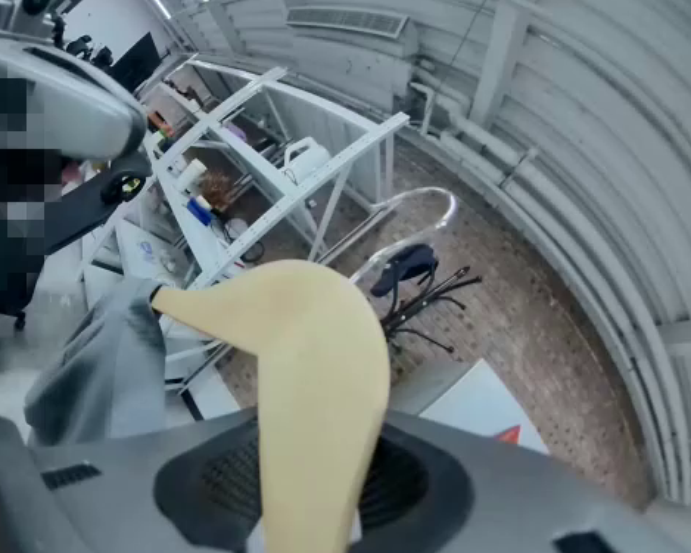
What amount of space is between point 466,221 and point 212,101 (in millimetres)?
3251

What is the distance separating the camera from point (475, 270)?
1.288 m

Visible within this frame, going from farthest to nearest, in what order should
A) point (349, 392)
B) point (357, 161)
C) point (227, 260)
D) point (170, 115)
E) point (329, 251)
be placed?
1. point (170, 115)
2. point (329, 251)
3. point (357, 161)
4. point (227, 260)
5. point (349, 392)

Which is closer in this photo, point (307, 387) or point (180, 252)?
point (307, 387)

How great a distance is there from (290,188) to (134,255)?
3.165 feet

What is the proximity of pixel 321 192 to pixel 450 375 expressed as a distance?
108.3 centimetres

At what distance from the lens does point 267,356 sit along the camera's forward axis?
8.8 cm

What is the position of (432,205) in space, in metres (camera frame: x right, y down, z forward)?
(0.582, -0.471, 1.426)

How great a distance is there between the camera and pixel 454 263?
4.302ft

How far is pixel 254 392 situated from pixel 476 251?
5.459 ft

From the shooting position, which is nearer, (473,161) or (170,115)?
(473,161)

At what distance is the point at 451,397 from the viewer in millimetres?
588

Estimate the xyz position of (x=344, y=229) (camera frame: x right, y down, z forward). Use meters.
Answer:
(-0.007, -0.308, 1.438)

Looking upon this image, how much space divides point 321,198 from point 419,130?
0.876m

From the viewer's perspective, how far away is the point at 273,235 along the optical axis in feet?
4.894

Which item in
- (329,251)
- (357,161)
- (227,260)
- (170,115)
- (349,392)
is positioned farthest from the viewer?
(170,115)

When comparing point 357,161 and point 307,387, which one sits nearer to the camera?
point 307,387

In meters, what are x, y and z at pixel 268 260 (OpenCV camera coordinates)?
(-0.515, -0.113, 1.441)

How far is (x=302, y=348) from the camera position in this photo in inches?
3.42

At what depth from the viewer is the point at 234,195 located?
1.547 metres

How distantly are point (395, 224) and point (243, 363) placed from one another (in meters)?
1.327

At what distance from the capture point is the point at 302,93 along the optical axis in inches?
37.19

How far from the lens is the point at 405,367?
1.179m
